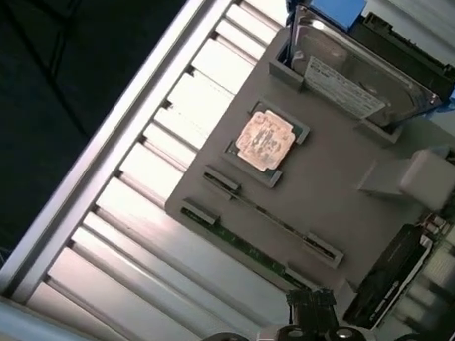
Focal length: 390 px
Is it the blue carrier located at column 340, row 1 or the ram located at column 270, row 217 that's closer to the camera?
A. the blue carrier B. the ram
A.
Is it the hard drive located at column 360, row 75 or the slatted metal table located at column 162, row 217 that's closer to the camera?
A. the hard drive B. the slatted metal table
A.
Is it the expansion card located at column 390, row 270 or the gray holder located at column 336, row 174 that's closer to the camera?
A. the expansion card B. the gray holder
A.
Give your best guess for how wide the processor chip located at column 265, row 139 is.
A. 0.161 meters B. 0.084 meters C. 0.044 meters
C.
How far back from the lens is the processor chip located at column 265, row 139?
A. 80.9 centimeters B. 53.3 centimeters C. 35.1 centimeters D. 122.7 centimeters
C.
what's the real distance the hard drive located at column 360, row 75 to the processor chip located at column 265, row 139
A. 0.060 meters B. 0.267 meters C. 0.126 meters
C.
